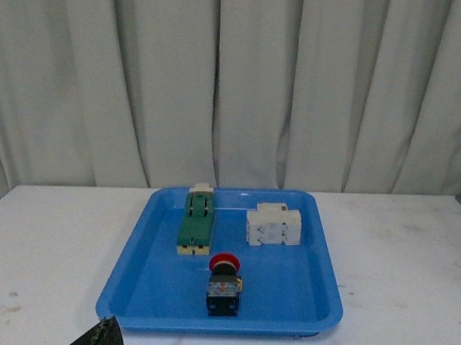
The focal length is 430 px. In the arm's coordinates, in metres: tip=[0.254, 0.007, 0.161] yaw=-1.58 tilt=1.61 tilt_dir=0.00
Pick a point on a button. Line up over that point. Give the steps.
Button: pixel (223, 283)
Spot straight below the gripper: below the image
Offset right in the image ~ -0.031 m
Offset up in the image ~ 0.317 m
Image right, in the arm's axes = (cos(yaw), sin(yaw)) = (cos(-1.58), sin(-1.58)) = (-0.009, -1.000)
Image up, in the arm's axes = (-sin(yaw), cos(yaw)) = (1.000, -0.009)
Move = offset right * image right + offset up * image up = -0.031 * (-0.009, -1.000) + 0.317 * (1.000, -0.009) = (0.317, 0.028) m
New position = tip + move = (0.254, 0.007) + (0.317, 0.028) = (0.571, 0.035) m
Length of the move = sqrt(0.317**2 + 0.028**2) = 0.318 m
Lined up before moving (within 0.02 m)? 0.318 >= 0.02, so no
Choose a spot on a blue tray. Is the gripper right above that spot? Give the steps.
Blue tray: pixel (290, 304)
Spot straight below the gripper: below the image
Offset right in the image ~ 0.048 m
Offset up in the image ~ 0.328 m
Image right, in the arm's axes = (cos(yaw), sin(yaw)) = (cos(-1.58), sin(-1.58)) = (-0.009, -1.000)
Image up, in the arm's axes = (-sin(yaw), cos(yaw)) = (1.000, -0.009)
Move = offset right * image right + offset up * image up = 0.048 * (-0.009, -1.000) + 0.328 * (1.000, -0.009) = (0.328, -0.051) m
New position = tip + move = (0.254, 0.007) + (0.328, -0.051) = (0.582, -0.044) m
Length of the move = sqrt(0.328**2 + (-0.051)**2) = 0.332 m
Lined up (within 0.02 m)? 0.332 >= 0.02, so no
